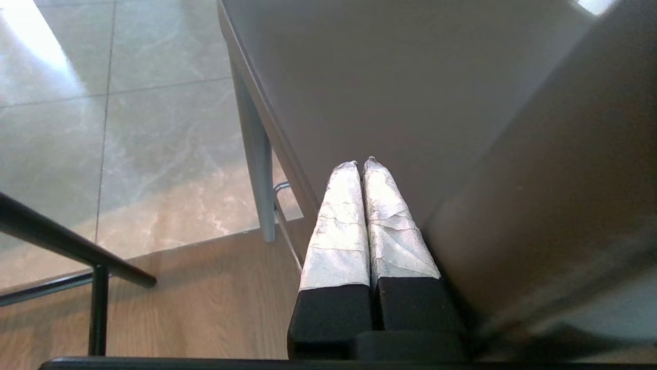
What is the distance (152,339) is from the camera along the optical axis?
0.693 metres

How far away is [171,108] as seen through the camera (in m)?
1.091

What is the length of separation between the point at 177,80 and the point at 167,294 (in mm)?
772

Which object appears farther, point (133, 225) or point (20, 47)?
point (20, 47)

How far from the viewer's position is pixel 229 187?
3.037 feet

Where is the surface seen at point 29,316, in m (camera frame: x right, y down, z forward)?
(-0.623, 0.264, 0.685)

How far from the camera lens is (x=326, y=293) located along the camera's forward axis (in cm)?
7.5

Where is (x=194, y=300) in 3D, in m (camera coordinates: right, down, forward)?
(-0.304, 0.250, 0.746)

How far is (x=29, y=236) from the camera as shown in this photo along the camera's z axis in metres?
0.420

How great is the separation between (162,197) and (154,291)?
0.258 metres

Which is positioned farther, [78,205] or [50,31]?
[50,31]

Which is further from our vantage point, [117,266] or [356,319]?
[117,266]

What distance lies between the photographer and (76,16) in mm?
1364

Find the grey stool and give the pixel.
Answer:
[410,92]

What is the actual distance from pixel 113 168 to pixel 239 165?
35.0cm

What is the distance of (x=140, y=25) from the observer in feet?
4.479

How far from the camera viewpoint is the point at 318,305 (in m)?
0.073

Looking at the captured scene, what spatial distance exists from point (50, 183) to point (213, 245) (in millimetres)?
491
